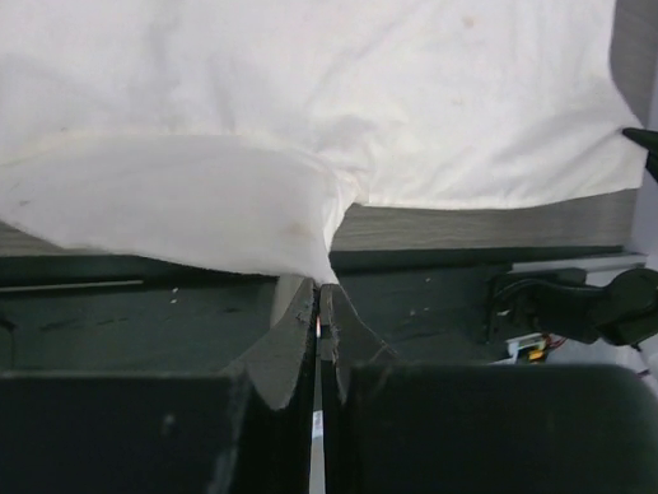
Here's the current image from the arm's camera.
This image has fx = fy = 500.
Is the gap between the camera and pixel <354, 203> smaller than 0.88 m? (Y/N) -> Y.
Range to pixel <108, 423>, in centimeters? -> Maybe 3.2 cm.
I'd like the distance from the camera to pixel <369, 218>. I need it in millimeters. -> Estimated at 382 mm.
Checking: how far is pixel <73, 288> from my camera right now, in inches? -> Roughly 10.4 in from the viewpoint.
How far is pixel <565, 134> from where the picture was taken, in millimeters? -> I'd estimate 531 mm.
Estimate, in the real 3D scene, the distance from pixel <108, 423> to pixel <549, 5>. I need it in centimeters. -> Around 56.1 cm.
